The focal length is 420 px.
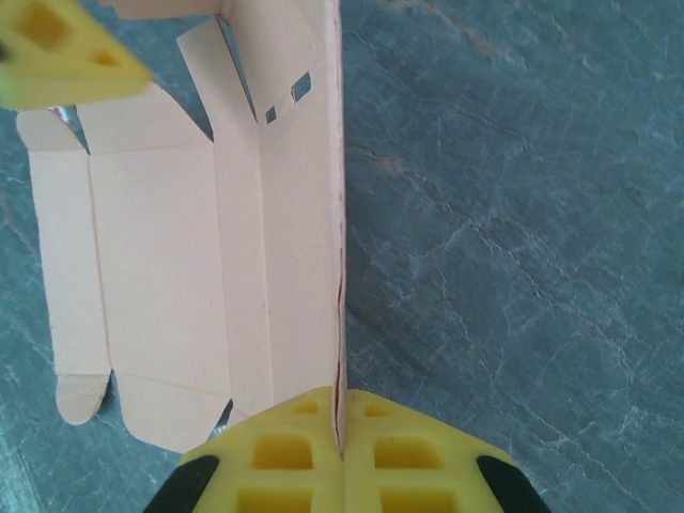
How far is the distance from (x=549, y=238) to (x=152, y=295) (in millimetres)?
246

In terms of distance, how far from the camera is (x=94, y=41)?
0.108m

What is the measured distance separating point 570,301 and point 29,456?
0.362 meters

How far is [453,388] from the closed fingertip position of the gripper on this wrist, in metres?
0.180

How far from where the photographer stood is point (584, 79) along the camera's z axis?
0.868 ft

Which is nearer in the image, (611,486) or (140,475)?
(611,486)

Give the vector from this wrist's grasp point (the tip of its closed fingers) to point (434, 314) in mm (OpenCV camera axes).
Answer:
(54, 3, 166)

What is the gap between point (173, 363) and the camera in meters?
0.250

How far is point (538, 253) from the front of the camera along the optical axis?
25.7 cm

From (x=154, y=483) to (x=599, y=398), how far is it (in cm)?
28.1

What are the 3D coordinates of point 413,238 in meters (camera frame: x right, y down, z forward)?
(0.042, -0.009, 0.265)

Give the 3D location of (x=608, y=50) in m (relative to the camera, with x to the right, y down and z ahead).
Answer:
(0.168, -0.129, 0.265)

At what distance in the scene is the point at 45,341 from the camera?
0.922 feet

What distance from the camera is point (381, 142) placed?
273mm

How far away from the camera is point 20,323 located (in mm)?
284

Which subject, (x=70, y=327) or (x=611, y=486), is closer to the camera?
(x=611, y=486)

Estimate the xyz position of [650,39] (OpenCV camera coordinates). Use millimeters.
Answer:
(193, -136, 263)

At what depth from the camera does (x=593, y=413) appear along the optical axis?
24.5 centimetres

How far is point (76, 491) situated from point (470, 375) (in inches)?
10.41

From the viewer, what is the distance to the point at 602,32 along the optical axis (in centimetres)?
26.6

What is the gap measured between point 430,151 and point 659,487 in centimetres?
23.9

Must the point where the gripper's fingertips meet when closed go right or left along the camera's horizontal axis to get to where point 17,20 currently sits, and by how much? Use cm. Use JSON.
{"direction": "left", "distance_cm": 7.6}

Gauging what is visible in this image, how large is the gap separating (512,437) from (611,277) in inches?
4.49

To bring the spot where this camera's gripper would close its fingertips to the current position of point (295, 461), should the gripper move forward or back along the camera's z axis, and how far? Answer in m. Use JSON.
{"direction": "back", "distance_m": 0.020}
